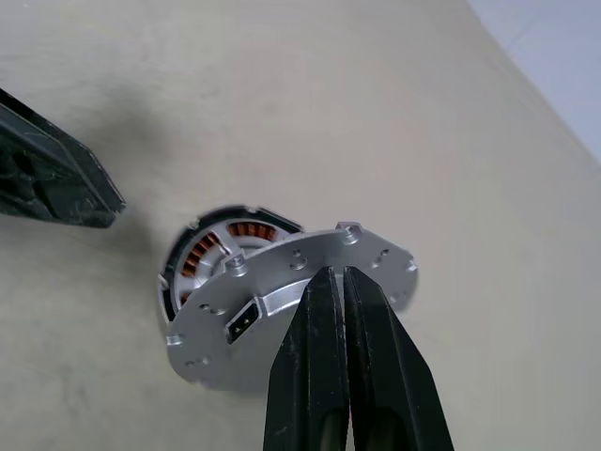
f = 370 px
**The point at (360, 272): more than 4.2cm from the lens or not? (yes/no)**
Yes

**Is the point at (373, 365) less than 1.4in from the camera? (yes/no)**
No

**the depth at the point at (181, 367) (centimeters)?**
11cm from the camera.

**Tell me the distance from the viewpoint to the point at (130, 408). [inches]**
Maybe 6in.

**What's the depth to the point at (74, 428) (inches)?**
Estimated at 5in.

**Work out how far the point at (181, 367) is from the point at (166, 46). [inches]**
Around 9in.

